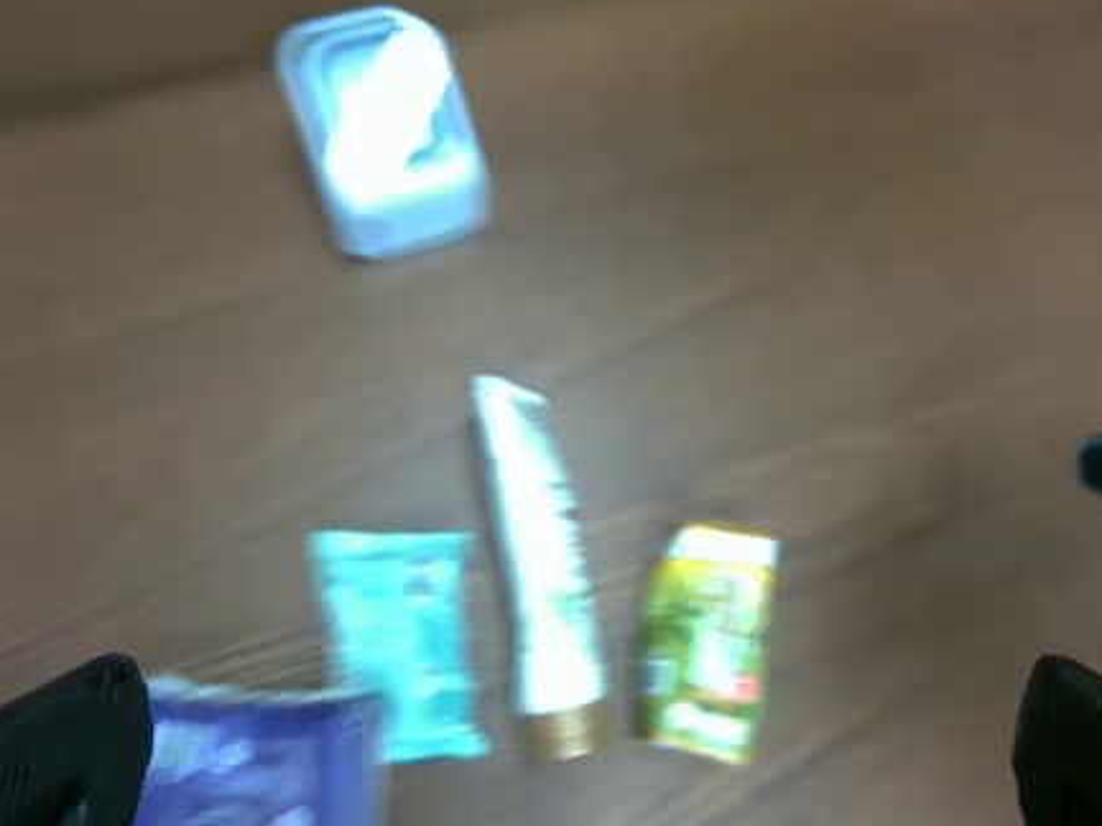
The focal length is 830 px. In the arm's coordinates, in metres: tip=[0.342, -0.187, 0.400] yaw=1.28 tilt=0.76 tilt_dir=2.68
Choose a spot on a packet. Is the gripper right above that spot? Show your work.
Packet: at (389, 574)
Going straight down, the gripper lands at: (457, 666)
Offset right in the image ≈ -0.041 m
Offset up in the image ≈ 0.049 m
Image right, in the arm's axes = (cos(yaw), sin(yaw)) = (cos(1.28), sin(1.28)) = (0.287, 0.958)
Image up, in the arm's axes = (-sin(yaw), cos(yaw)) = (-0.958, 0.287)
Move = offset right × image right + offset up × image up = -0.041 × (0.287, 0.958) + 0.049 × (-0.958, 0.287) = (-0.059, -0.025) m
Target = tip + move = (0.342, -0.187) + (-0.059, -0.025) = (0.283, -0.212) m
Distance to move = √((-0.059)² + (-0.025)²) = 0.064 m
Lined up (within 0.02 m)? 0.064 ≥ 0.02, so no
